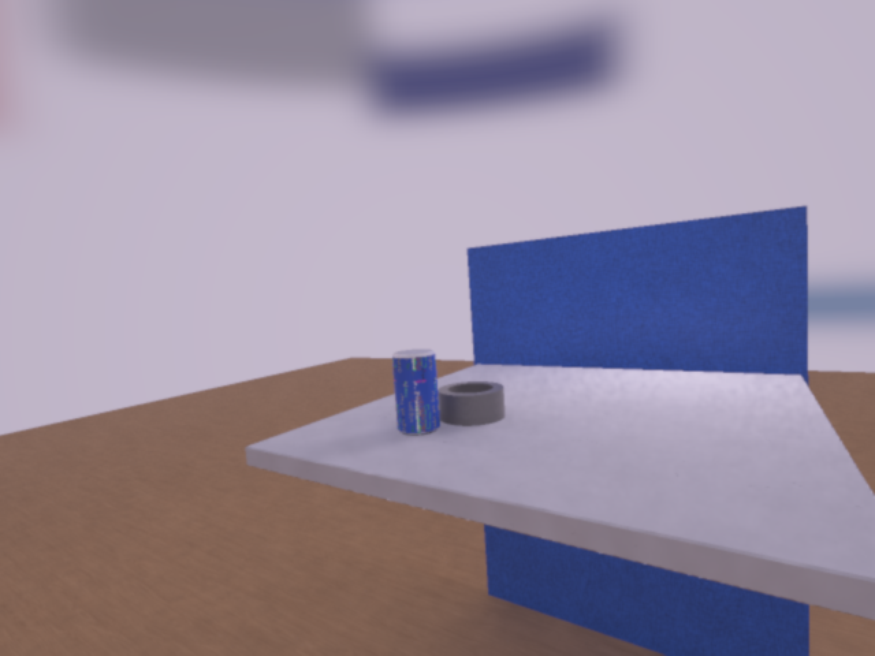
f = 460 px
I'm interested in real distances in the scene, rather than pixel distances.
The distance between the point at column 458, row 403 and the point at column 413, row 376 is 93 mm.
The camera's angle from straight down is 86 deg.
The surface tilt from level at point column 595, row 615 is 90 deg.
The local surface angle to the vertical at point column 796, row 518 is 90 deg.
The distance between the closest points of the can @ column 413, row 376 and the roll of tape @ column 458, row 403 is 15 mm.
